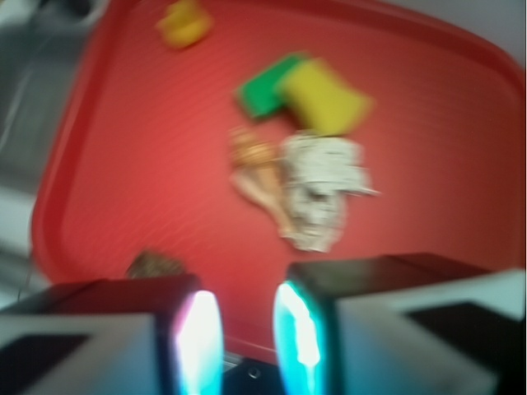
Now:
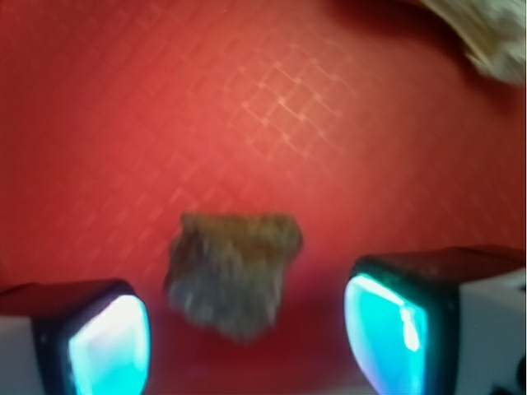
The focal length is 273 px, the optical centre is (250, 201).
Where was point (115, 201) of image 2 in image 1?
[121, 229]
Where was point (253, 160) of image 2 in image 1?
[181, 234]
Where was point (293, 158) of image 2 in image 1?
[196, 239]
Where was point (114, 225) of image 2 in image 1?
[117, 238]
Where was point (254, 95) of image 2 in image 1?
[191, 209]
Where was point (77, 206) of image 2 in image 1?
[105, 225]
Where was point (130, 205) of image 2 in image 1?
[126, 233]
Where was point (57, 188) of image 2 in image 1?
[99, 214]
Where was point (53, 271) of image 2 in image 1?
[83, 248]
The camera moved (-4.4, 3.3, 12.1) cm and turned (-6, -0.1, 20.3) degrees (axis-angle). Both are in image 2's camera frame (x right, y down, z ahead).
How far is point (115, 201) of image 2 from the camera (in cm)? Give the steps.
Same point in image 1: (121, 229)
Lens distortion: small
Without the rotation = (121, 229) rotated by (6, 0.1, -20.3) degrees = (136, 243)
Parallax in y = 243 - 201 = 42 px
Pixels from centre = 243 - 201 = 42 px
Depth = (focal length * move down - pixels from centre * move ahead) / parallax = (273 * 3.3 - 42 * 12.1) / 42 = (900.9 - 508.2) / 42 = 392.7 / 42 = 9.3 cm
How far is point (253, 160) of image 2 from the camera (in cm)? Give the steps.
Same point in image 1: (181, 234)
Lens distortion: small
Without the rotation = (181, 234) rotated by (6, 0.1, -20.3) degrees = (193, 227)
Parallax in y = 227 - 160 = 67 px
Pixels from centre = 227 - 201 = 26 px
Depth = (focal length * move down - pixels from centre * move ahead) / parallax = (273 * 3.3 - 26 * 12.1) / 67 = (900.9 - 314.6) / 67 = 586.3 / 67 = 8.8 cm
